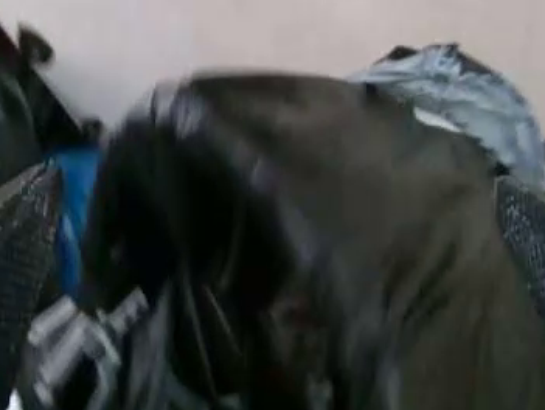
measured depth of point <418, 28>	58.0 centimetres.
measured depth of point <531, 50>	55.8 centimetres.
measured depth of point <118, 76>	78.4 centimetres.
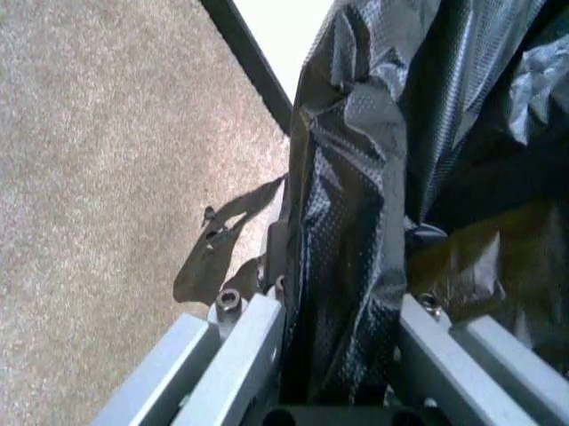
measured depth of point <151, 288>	40.3 centimetres.
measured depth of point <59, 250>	31.9 centimetres.
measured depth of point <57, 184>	31.9 centimetres.
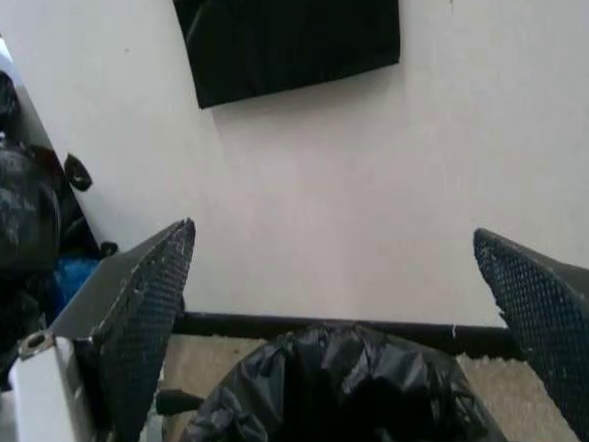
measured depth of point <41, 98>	65.4 centimetres.
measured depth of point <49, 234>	64.1 centimetres.
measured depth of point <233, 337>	75.7 centimetres.
